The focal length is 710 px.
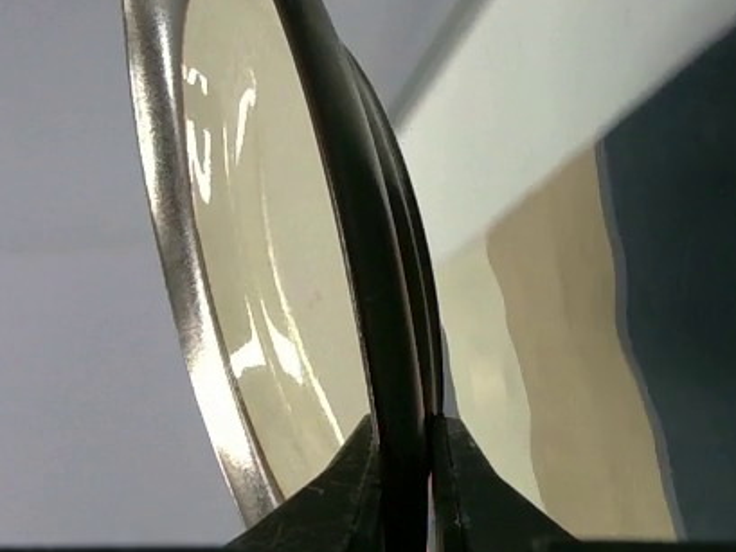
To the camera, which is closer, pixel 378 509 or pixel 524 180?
pixel 378 509

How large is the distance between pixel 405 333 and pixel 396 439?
0.056 ft

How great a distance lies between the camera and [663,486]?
0.944ft

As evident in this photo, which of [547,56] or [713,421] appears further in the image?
[547,56]

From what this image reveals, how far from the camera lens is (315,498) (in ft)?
0.304

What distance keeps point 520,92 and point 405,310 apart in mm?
337

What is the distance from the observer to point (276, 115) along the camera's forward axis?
0.638 feet

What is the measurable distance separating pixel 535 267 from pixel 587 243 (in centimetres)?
4.8

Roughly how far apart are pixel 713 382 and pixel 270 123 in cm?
19.0

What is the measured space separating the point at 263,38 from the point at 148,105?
0.292ft

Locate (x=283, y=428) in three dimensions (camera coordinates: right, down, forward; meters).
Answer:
(-0.029, 0.053, 0.242)

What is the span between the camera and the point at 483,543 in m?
0.075

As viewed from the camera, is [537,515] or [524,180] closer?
[537,515]

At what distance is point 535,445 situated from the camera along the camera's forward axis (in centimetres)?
38.7

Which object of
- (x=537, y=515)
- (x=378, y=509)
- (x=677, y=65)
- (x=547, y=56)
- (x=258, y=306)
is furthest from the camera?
(x=547, y=56)

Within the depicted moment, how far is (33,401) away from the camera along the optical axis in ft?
2.801

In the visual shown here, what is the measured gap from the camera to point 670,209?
287mm

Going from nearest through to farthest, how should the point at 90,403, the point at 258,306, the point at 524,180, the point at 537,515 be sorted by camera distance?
the point at 537,515 < the point at 258,306 < the point at 524,180 < the point at 90,403

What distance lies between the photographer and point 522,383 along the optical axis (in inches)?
15.82

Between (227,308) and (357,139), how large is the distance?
6.35 inches

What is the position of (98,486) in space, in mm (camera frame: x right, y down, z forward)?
(-321, 251, 846)

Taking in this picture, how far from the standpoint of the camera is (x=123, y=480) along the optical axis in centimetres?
85.5

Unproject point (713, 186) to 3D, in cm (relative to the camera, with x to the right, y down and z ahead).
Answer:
(13.2, -3.4, 26.6)
